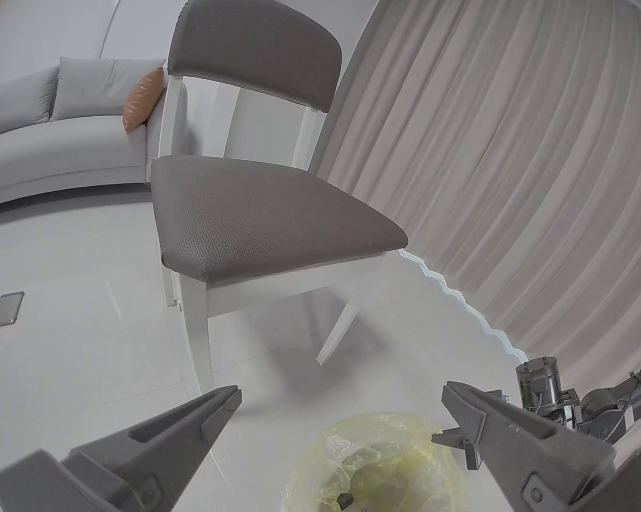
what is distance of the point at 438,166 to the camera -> 1354 mm
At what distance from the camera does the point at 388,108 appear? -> 1564 mm
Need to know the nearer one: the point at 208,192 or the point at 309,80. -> the point at 208,192
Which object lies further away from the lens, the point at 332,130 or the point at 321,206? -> the point at 332,130
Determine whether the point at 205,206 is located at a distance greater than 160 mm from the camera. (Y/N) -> Y
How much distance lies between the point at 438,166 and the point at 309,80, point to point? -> 1259 mm
